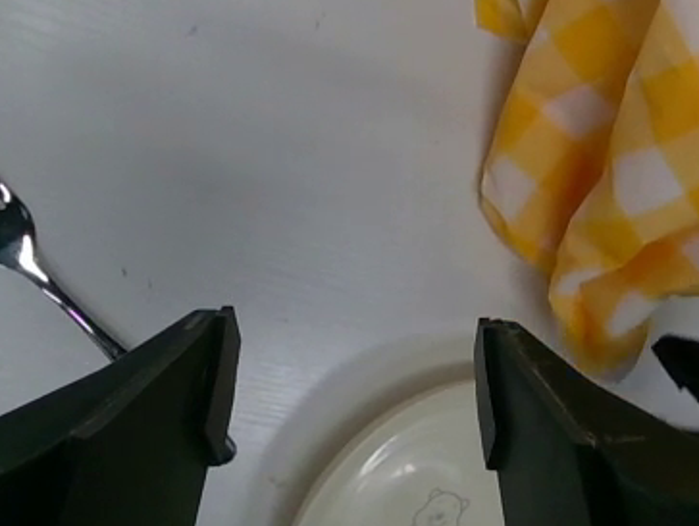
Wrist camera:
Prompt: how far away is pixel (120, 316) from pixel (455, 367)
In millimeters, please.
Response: about 173 mm

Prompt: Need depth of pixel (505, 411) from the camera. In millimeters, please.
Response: about 126 mm

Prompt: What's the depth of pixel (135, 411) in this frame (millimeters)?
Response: about 102 mm

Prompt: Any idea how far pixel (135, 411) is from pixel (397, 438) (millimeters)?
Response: about 301 mm

